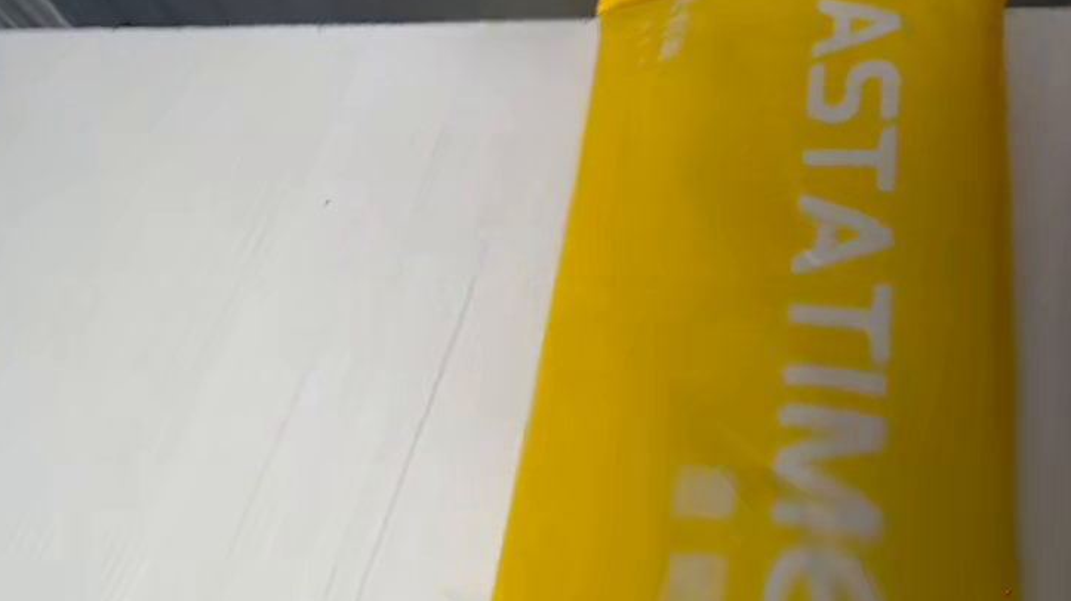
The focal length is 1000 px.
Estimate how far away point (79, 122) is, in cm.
33.2
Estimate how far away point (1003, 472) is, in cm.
14.5
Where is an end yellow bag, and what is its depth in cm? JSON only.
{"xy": [759, 527], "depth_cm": 14.3}
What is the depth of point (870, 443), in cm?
14.4
